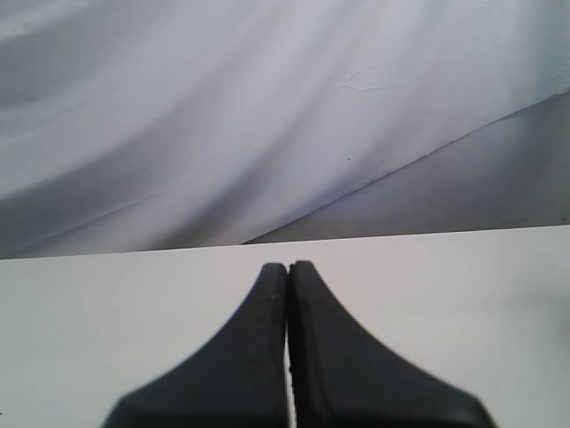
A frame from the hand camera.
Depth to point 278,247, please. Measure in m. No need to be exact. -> 0.69 meters
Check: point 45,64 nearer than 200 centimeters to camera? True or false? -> True
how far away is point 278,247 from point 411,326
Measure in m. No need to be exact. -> 0.26 meters
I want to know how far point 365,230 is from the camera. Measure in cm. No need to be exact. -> 103 centimeters
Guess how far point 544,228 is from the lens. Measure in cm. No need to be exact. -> 70 centimeters
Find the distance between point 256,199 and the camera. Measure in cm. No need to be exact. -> 98 centimeters
